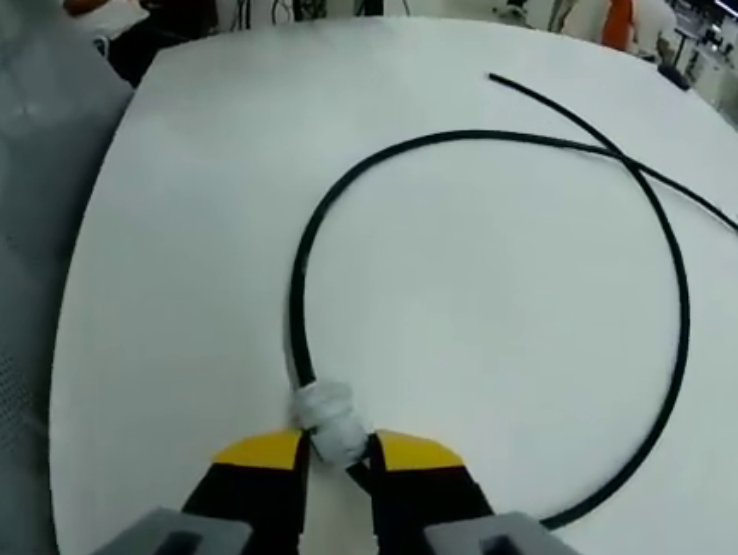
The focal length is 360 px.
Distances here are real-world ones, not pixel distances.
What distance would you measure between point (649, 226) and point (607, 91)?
0.911 feet

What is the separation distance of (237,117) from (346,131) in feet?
0.297

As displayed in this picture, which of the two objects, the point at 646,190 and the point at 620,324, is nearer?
the point at 620,324

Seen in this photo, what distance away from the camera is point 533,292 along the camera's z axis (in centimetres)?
16.8

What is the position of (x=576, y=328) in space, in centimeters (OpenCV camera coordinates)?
(10.4, 2.5, 15.7)

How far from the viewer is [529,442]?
0.126 meters

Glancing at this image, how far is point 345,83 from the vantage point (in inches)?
11.26

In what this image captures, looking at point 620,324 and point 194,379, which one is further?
point 620,324

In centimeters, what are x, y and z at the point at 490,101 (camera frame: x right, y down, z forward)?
(11.1, -15.5, 28.2)

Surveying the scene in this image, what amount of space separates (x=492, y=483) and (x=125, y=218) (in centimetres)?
24.0

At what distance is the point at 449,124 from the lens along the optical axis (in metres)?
0.252

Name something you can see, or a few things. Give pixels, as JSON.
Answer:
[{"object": "cable gland", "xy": [331, 418]}]

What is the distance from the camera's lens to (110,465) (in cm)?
10.7

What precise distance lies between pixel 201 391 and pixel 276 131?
7.30 inches

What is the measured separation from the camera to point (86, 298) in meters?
0.151

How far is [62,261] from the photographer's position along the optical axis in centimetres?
18.5

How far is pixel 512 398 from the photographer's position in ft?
0.451

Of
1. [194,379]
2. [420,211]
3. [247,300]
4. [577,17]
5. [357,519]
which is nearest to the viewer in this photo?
[357,519]
